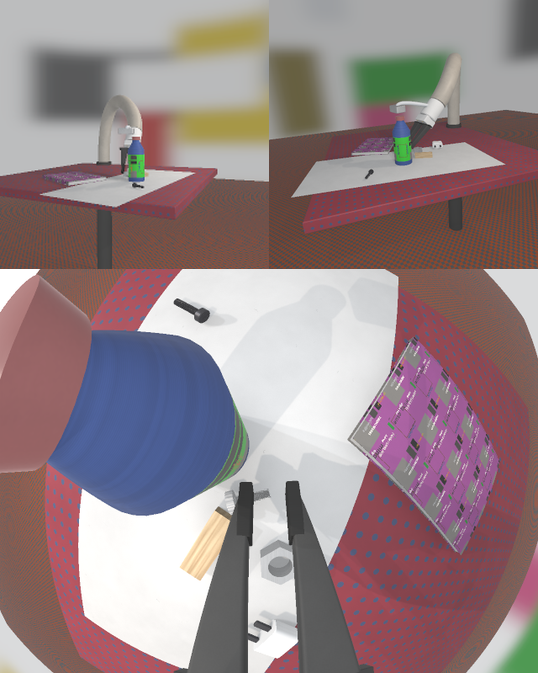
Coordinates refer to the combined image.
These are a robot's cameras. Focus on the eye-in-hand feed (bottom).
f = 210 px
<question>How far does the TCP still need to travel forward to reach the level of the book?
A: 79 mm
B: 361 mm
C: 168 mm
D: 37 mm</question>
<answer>D: 37 mm</answer>
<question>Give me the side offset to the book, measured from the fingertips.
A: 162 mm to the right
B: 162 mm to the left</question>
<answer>A: 162 mm to the right</answer>
